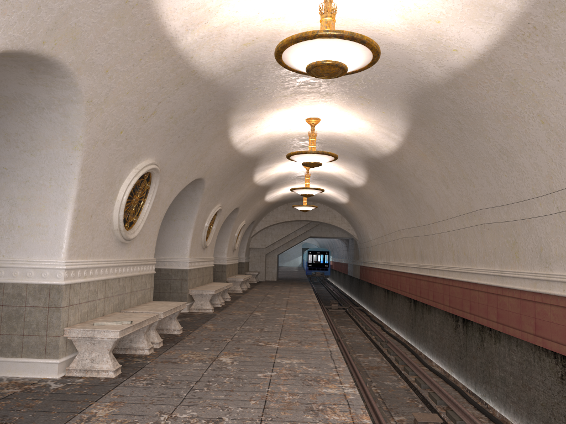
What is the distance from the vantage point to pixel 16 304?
5.21 m

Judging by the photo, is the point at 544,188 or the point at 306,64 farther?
the point at 544,188

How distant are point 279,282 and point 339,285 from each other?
13.6 metres

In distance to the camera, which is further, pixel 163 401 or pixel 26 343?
pixel 26 343

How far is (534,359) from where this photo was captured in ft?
21.5

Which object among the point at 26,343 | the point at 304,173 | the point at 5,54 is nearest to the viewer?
the point at 5,54

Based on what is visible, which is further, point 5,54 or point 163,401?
point 163,401

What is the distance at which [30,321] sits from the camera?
17.0 ft

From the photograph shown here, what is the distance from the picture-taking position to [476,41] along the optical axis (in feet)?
16.5

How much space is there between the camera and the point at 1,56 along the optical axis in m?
3.79

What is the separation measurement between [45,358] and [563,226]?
589 centimetres

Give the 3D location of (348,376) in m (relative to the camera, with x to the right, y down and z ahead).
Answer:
(0.75, 1.87, 5.58)

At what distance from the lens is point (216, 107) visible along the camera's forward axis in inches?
288

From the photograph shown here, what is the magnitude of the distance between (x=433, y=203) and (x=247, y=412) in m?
7.09

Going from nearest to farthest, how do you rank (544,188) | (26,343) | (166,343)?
(26,343)
(544,188)
(166,343)

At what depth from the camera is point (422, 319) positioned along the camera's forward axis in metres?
12.4

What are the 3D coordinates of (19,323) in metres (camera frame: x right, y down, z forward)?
(-2.79, 1.18, 5.19)

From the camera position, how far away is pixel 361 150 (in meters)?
11.2

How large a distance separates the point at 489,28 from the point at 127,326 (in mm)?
4896

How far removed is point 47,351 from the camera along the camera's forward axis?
5.16 m

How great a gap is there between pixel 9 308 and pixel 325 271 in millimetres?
39029

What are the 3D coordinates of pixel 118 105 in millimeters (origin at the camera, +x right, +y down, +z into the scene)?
(-1743, -1124, 5178)

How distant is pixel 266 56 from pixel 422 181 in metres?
4.97
